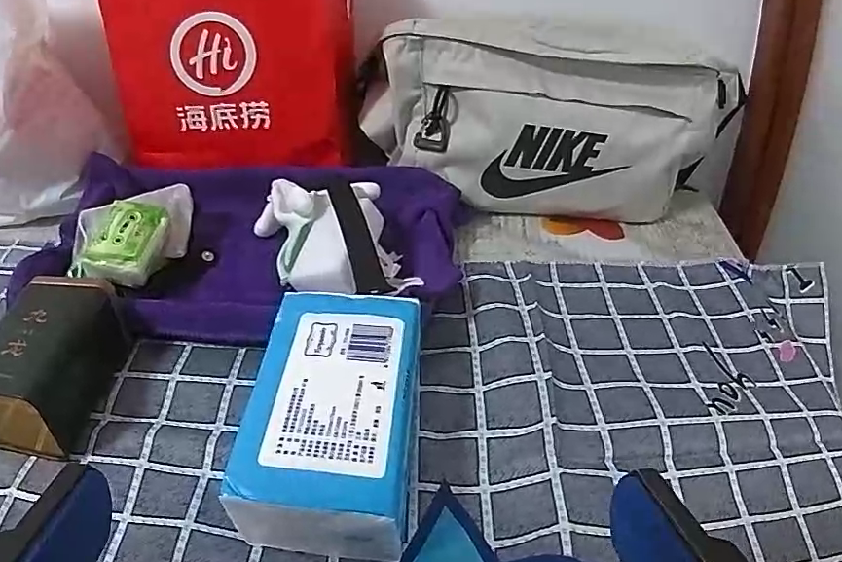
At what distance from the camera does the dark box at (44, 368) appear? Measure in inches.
13.4in.

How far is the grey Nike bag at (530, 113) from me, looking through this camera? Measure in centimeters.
50.8cm.

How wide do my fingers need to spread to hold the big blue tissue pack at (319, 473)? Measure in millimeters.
93mm.

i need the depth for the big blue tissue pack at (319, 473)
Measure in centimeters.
28.6cm.

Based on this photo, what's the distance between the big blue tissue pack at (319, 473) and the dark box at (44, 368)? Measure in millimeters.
193mm.

